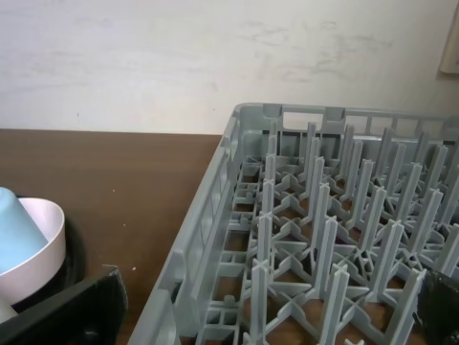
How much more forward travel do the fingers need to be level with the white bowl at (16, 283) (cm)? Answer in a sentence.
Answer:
The forward offset of the white bowl at (16, 283) from the gripper's fingertips along the tool axis is 12.9 centimeters.
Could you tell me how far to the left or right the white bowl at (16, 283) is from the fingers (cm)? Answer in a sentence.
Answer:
The left/right displacement of the white bowl at (16, 283) relative to the tool tip is 22.2 centimeters to the left.
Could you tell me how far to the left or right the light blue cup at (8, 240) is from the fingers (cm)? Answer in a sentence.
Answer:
The off-center distance of the light blue cup at (8, 240) from the gripper centerline is 22.8 centimeters to the left.
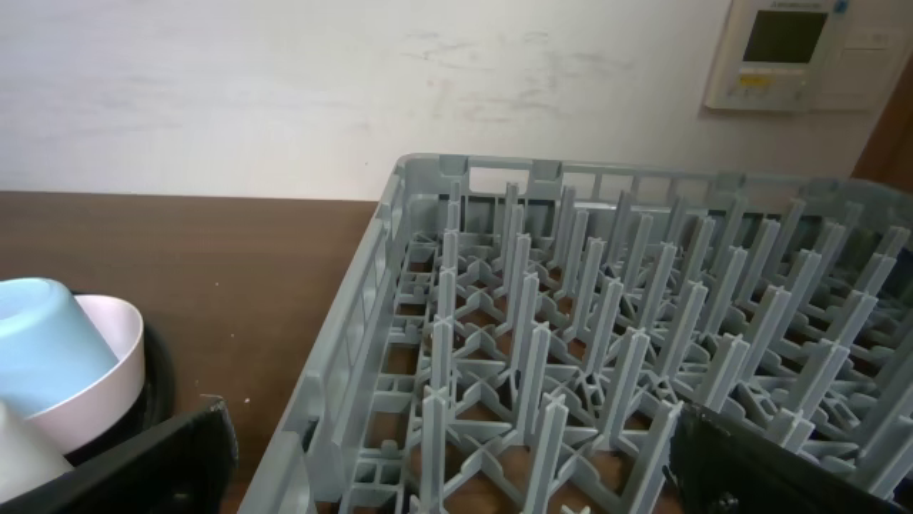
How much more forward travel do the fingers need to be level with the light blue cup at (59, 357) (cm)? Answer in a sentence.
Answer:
The forward offset of the light blue cup at (59, 357) from the gripper's fingertips along the tool axis is 14.3 centimeters.
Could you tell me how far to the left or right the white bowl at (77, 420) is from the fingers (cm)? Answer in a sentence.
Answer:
The left/right displacement of the white bowl at (77, 420) relative to the tool tip is 22.1 centimeters to the left.
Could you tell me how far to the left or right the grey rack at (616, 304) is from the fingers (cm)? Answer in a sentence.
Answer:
The off-center distance of the grey rack at (616, 304) from the gripper centerline is 10.5 centimeters to the right.
